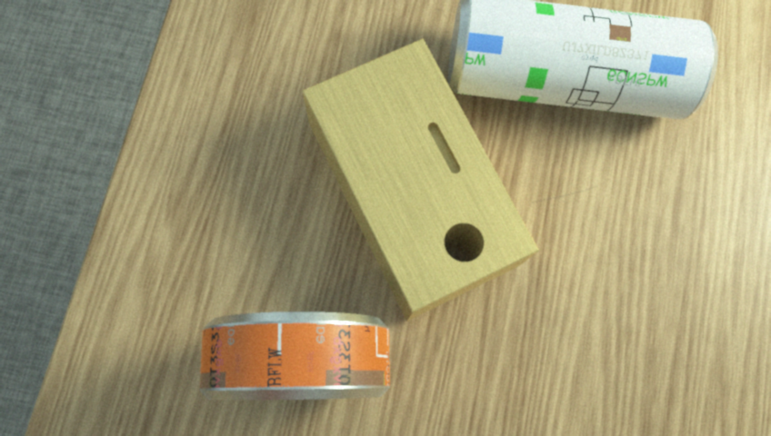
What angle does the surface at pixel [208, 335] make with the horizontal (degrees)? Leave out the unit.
59
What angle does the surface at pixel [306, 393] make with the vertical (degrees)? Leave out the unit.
44
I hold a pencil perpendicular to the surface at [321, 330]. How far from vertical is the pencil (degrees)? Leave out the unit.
20
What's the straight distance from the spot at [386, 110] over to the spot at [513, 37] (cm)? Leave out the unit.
7.4
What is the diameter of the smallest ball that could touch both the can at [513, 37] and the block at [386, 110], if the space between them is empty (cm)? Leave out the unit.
0.8
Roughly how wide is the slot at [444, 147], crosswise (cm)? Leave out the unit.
0.5
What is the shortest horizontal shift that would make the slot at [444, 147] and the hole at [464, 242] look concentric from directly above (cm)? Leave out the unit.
4.9
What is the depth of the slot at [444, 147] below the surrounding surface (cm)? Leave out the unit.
0.5
